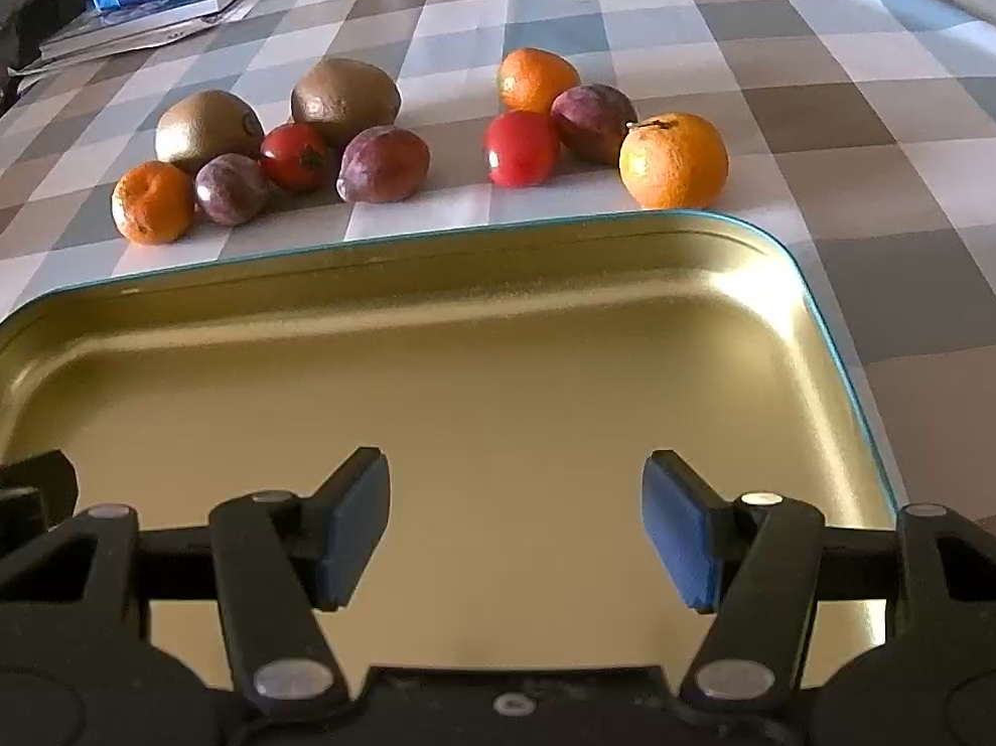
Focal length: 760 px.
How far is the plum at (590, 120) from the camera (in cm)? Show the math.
True size ≈ 3.3 cm
Endpoints: (575, 155), (606, 86)
Size in the image = √((606 - 575)² + (155 - 86)²) = 76 px
Distance = focal length × true size / size in the image = 760 × 3.3 / 76 = 33.0 cm
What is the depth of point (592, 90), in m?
0.319
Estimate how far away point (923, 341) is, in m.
0.226
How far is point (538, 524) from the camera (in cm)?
20.1
